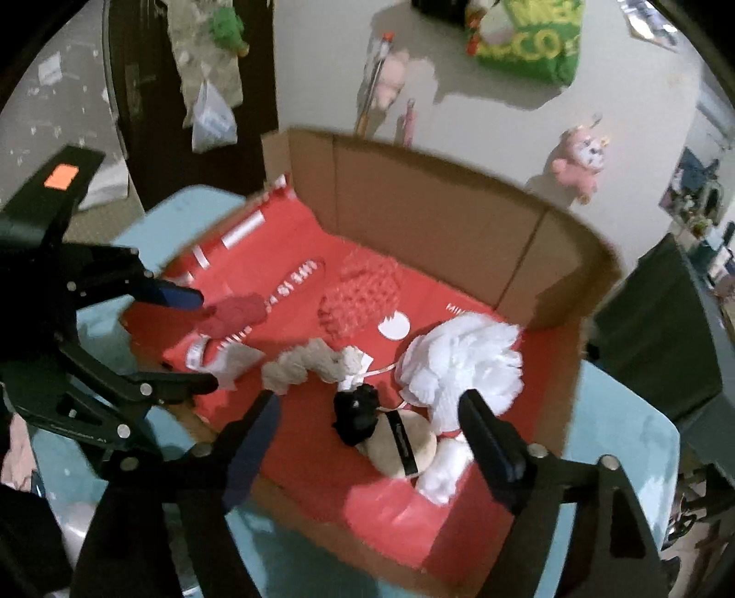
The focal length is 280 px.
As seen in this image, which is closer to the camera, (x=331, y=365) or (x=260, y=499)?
(x=260, y=499)

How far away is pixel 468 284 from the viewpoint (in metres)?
0.282

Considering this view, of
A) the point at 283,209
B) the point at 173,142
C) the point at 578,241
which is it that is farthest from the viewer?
the point at 173,142

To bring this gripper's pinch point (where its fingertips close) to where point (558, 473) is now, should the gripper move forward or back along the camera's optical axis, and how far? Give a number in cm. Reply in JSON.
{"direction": "back", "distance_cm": 7.3}

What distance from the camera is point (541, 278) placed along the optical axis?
0.726 feet

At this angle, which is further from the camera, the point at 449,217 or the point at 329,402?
the point at 449,217

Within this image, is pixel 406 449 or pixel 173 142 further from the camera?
pixel 173 142

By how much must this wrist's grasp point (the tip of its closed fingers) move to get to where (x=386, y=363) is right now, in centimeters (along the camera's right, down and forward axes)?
(1.5, 0.2, 11.5)

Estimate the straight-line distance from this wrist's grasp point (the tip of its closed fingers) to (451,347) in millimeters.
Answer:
85

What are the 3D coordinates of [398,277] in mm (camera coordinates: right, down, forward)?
(25, -35, 233)

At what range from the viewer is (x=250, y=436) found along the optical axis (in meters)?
0.079

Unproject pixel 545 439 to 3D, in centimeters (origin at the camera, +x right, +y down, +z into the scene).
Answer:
(12.4, 8.3, 15.6)

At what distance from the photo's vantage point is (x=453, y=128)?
82.4 centimetres

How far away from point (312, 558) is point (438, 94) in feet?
3.888

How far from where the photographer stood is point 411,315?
0.908 feet

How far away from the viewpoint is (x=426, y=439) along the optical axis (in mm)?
194

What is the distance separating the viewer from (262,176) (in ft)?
4.389

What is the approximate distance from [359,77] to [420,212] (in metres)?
1.054

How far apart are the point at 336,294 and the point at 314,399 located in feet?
0.292

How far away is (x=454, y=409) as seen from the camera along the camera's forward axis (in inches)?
7.09

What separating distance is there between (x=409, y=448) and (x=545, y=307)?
0.607 feet

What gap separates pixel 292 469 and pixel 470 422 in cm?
15.1

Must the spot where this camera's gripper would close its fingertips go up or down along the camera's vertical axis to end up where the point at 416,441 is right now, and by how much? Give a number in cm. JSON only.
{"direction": "down", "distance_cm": 5.4}

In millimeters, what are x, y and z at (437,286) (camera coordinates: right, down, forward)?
(75, -36, 300)

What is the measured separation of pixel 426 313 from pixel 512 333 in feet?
0.369

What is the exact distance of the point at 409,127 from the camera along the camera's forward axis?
866 mm

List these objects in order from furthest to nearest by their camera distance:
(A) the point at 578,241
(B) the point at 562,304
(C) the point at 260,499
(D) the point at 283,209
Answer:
(D) the point at 283,209, (B) the point at 562,304, (A) the point at 578,241, (C) the point at 260,499
